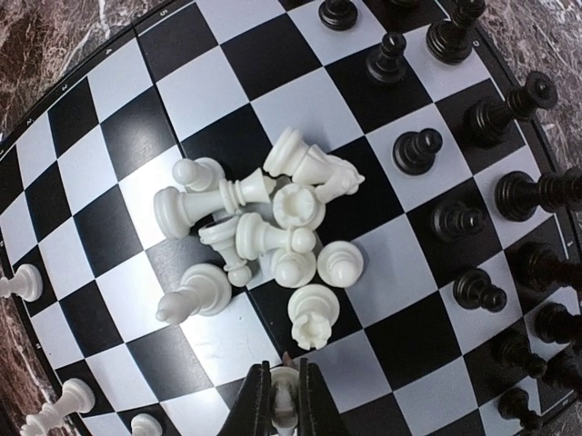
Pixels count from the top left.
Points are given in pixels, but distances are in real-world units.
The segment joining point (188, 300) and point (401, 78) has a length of 10.5 centimeters.
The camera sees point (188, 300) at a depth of 8.8 centimeters.
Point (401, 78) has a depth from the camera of 10.2 centimeters.
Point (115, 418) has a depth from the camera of 12.1 centimeters.
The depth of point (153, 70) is 11.9 centimeters.
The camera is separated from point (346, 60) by 10.8 centimeters.
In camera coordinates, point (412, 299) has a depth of 10.5 centimeters.
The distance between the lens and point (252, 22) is 11.3 centimeters.
